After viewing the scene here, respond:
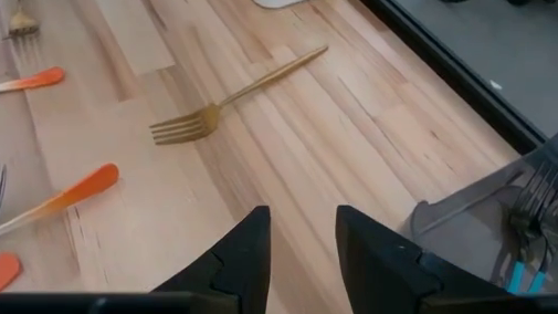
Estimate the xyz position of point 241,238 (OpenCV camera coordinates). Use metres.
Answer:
(-0.008, 0.018, 0.080)

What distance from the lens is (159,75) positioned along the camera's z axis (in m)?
0.345

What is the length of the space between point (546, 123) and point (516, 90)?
198 mm

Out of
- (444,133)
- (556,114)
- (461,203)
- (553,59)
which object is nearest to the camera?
(461,203)

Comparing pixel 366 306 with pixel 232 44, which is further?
pixel 232 44

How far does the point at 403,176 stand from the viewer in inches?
12.51

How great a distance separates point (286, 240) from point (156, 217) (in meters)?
0.100

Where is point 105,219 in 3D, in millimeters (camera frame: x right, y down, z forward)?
(-129, 46, 263)

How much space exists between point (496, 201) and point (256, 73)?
0.823ft

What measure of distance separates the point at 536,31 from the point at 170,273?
2.343 meters

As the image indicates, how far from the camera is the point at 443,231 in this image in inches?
11.54

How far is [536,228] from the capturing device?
0.937ft

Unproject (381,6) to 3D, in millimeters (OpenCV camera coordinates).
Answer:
(123, -181, 430)

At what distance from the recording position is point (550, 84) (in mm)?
1705

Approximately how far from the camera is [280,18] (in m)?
0.415

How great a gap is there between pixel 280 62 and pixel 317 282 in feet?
0.740

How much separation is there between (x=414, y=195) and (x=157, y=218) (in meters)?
0.213

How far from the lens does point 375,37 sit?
419mm

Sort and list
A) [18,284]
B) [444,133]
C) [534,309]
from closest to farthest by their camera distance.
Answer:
[534,309] < [18,284] < [444,133]

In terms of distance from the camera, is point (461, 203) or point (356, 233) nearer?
point (356, 233)

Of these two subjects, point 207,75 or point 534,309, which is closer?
point 534,309

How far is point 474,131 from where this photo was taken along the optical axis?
1.177ft

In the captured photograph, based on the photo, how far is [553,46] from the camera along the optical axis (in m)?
1.867
